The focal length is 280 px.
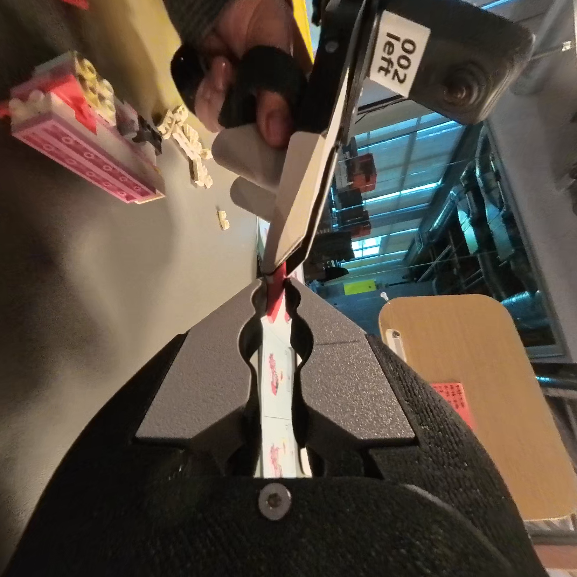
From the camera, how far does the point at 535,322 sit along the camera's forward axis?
338.5cm

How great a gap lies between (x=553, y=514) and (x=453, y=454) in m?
0.535

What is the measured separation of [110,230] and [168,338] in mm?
62

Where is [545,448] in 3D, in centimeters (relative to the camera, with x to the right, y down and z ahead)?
(37.9, 24.0, 42.2)

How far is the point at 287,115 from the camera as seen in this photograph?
0.450 ft

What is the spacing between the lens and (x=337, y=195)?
4.502 meters

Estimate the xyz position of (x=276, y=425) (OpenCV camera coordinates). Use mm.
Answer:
(-14, 154, 303)

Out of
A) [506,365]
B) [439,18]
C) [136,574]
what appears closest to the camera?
[136,574]

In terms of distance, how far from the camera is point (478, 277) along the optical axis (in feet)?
15.442

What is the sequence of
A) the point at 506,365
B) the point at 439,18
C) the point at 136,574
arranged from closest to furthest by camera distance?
the point at 136,574, the point at 439,18, the point at 506,365

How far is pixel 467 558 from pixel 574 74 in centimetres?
420.0

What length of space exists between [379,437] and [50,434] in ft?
0.333

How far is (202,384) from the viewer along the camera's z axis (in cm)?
7.5

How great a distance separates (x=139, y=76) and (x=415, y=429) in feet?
0.744

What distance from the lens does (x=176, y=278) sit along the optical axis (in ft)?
0.561

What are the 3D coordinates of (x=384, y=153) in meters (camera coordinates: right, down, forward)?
(1.452, -2.059, 4.577)

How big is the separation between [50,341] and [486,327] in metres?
0.599

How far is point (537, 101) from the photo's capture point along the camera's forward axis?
2.910 metres

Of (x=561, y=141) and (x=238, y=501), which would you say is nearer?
(x=238, y=501)

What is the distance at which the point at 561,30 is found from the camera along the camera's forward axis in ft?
8.225

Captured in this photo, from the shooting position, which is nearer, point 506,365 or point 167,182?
point 167,182

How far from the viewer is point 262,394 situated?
275 mm

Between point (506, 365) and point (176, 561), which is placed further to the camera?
point (506, 365)
